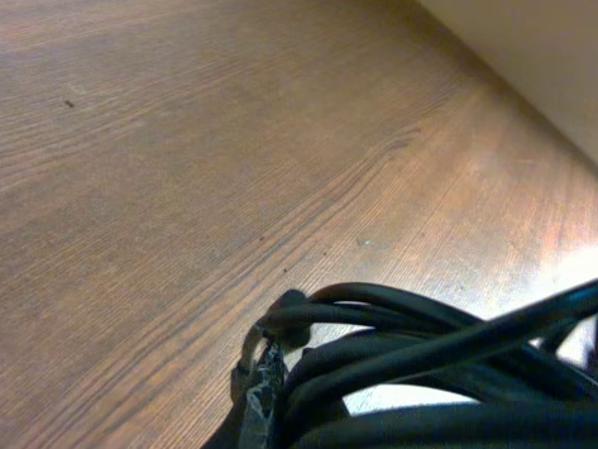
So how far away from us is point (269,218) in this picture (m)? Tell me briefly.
Seen from the camera, point (269,218) lies at a depth of 0.348 meters.
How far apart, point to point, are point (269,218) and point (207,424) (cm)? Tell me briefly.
In the real scene, point (269,218) and point (207,424) are separated by 16.5 centimeters, point to point.
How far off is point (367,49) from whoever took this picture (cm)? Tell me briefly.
The camera is separated from point (367,49) by 58.9 centimeters.
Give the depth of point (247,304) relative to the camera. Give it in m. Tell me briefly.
The distance from the camera to point (247,304) is 0.297 meters.
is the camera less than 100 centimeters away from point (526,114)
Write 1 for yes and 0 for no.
1
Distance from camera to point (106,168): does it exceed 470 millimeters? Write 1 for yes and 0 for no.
0
